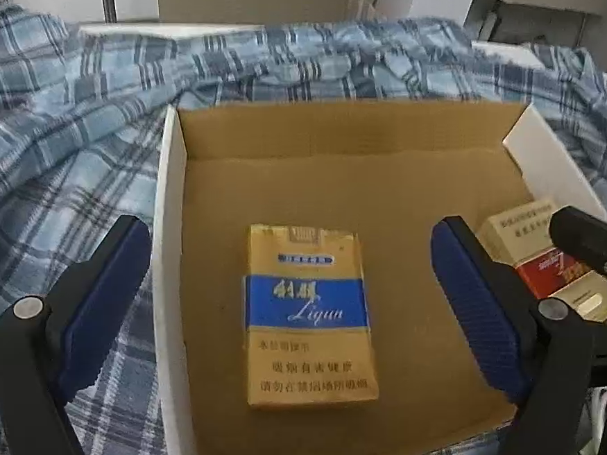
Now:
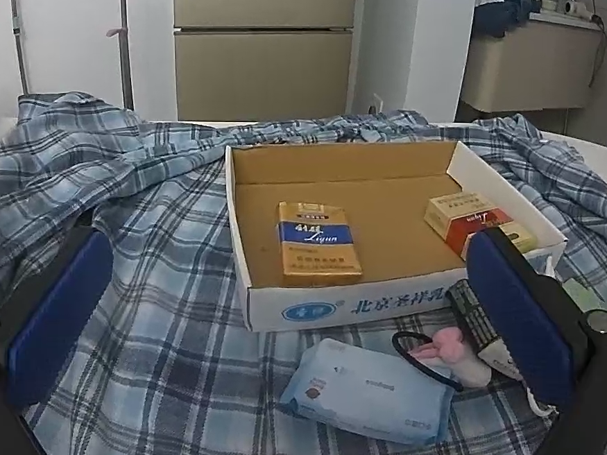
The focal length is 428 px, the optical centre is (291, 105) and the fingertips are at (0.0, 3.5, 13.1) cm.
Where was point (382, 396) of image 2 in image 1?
out of view
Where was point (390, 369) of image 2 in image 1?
out of view
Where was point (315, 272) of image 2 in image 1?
[301, 397]
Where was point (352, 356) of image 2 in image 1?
out of view
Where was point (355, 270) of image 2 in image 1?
[369, 392]
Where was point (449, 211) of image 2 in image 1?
[516, 246]
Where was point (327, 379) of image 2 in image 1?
out of view
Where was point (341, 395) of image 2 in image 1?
out of view
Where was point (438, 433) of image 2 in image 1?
out of view
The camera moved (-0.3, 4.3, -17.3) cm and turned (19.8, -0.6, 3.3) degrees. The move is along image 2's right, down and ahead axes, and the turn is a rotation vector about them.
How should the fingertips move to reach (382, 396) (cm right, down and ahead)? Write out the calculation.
Same point in image 1: out of view, so can't triangulate
Depth by eye ≈ 17.1 cm
Right of the camera ≈ 4.4 cm
Down from the camera ≈ 14.3 cm
Offset = (right, down, depth) - fingertips = (4.4, 14.3, 17.1) - (0.0, 3.5, 13.1) = (4.4, 10.8, 4.0) cm
Between the fingers? no
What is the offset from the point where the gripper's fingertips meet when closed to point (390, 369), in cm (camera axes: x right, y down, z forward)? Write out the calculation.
Same point in image 1: out of view, so can't triangulate
Depth by eye ≈ 18.5 cm
Right of the camera ≈ 5.1 cm
Down from the camera ≈ 13.5 cm
Offset = (right, down, depth) - fingertips = (5.1, 13.5, 18.5) - (0.0, 3.5, 13.1) = (5.1, 10.0, 5.4) cm
Between the fingers? no
